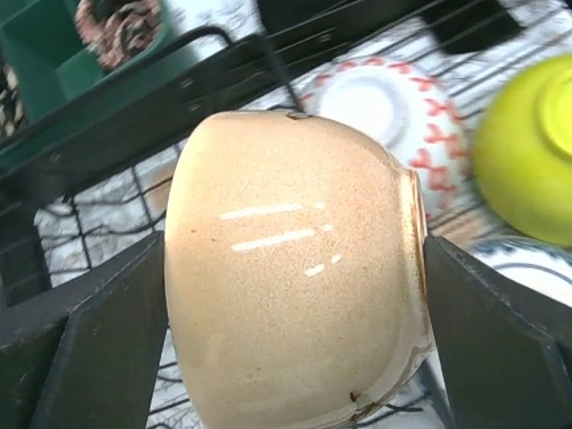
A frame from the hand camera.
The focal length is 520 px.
Please report the distance between the lens and point (x=171, y=62). (Unit: inches) Answer: Depth: 13 inches.
does point (x=316, y=415) exceed 4.2 inches in distance from the camera
Yes or no? Answer: Yes.
does point (x=60, y=240) exceed 30 inches in distance from the camera
Yes or no? Answer: No.
Is point (x=369, y=229) nearer to the point the photo was taken from than point (x=70, y=93)? Yes or no? Answer: Yes.
What distance separates point (x=391, y=232) from the camera? (Unit: inches) Answer: Estimated at 5 inches.
For this image, determine the depth of point (x=412, y=397). (Unit: inches) Answer: About 12 inches from the camera.
Report the point-to-point distance between point (x=391, y=232) and point (x=60, y=240). (Unit: inches) Answer: Around 13 inches.
